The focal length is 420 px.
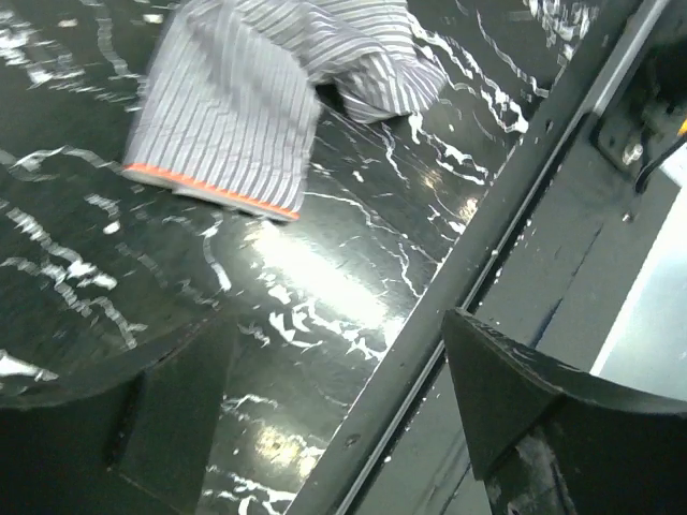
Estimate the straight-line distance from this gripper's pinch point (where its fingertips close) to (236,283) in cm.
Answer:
14.2

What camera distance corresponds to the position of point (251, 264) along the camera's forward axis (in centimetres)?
27.6

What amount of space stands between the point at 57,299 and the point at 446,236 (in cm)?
25.9

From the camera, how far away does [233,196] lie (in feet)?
0.804

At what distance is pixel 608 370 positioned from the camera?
0.350m

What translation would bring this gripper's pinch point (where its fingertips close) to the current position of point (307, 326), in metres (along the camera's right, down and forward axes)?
(-0.024, 0.025, 0.136)

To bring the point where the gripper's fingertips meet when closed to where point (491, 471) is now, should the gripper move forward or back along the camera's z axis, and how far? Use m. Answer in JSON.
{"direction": "back", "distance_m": 0.049}

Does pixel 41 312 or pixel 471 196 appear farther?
pixel 471 196

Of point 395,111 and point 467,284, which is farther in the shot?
point 467,284

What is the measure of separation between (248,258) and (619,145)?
0.325 meters

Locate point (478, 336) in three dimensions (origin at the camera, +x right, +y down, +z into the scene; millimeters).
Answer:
(35, 20, 111)

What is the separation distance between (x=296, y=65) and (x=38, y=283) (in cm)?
20.1

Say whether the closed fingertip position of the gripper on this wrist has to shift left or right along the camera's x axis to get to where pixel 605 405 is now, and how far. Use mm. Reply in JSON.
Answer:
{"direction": "right", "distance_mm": 42}

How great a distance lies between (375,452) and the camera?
299mm

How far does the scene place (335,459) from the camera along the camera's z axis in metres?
0.289

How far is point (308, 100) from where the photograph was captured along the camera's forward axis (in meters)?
0.262

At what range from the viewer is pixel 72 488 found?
65mm

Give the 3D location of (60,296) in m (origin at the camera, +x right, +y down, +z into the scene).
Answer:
(-0.168, 0.021, 0.245)

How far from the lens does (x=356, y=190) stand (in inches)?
11.72

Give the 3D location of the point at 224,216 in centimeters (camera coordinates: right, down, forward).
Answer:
(-7.8, -2.9, 27.2)

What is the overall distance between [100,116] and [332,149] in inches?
5.77

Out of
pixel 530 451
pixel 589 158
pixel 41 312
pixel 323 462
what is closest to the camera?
pixel 530 451

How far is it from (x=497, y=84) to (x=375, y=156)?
12.4cm

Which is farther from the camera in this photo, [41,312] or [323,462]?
[323,462]

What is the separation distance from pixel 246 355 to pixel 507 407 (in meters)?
0.210

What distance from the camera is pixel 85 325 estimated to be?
0.248m

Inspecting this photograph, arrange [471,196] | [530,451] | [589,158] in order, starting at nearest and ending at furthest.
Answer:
[530,451] < [471,196] < [589,158]
